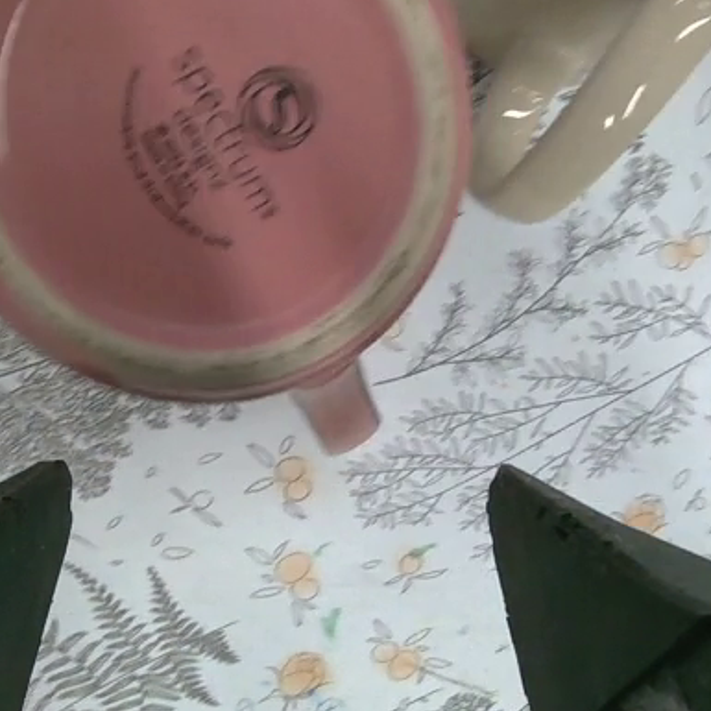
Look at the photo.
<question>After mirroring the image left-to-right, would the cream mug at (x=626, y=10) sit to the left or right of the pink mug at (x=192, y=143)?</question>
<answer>Left.</answer>
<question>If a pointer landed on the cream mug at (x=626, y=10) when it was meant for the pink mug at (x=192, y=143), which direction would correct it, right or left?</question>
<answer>Left.</answer>
